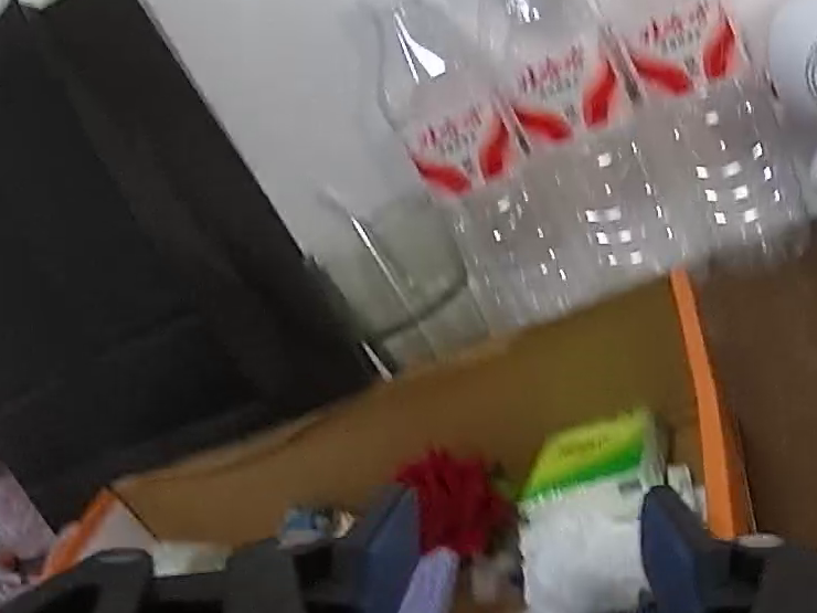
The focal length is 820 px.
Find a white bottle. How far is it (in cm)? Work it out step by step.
Location: (545, 43)
Opposite edges: (519, 126), (623, 74)
Size in the image = √((623 - 519)² + (126 - 74)²) = 116 px
Actual size ≈ 5.9 cm
Depth = focal length · actual size / size in the image = 820 · 5.9 / 116 = 41.7 cm
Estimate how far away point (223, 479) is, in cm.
39.0
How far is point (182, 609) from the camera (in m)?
0.085
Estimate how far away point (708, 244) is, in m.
0.438
